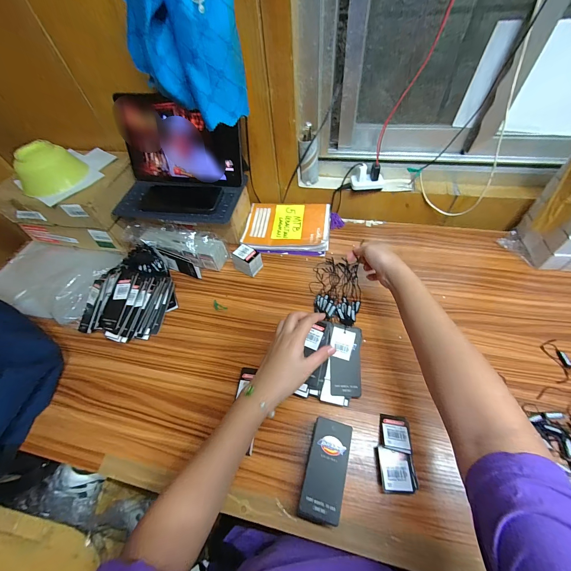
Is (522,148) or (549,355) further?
(522,148)

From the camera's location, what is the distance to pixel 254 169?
63.5 centimetres

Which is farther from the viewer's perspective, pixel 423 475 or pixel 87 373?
pixel 87 373

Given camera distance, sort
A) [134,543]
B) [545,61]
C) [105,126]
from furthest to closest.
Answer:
[105,126] → [545,61] → [134,543]

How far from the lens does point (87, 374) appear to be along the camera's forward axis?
477mm

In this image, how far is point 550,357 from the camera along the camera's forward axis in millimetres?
440

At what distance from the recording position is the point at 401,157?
1.952 ft

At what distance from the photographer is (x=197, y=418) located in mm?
426

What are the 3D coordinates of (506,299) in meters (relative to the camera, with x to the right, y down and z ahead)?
(0.415, 0.027, 0.496)

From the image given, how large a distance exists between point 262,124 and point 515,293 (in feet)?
1.948

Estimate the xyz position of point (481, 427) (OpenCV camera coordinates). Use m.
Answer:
(0.186, 0.134, 0.251)

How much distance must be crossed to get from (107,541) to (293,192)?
710 millimetres

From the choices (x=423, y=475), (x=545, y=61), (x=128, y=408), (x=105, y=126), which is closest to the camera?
(x=423, y=475)

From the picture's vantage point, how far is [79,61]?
51.9cm

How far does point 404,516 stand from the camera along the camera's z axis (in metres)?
0.348

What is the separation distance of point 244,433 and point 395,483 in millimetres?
212

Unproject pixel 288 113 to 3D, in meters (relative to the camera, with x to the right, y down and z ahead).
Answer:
(0.006, -0.339, 0.521)

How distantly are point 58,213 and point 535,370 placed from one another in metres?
0.962

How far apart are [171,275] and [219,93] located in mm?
372

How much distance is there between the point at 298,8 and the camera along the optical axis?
433 millimetres

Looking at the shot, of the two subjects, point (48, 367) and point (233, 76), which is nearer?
point (233, 76)

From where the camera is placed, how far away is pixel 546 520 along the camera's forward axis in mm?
186

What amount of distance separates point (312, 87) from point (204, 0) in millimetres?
249
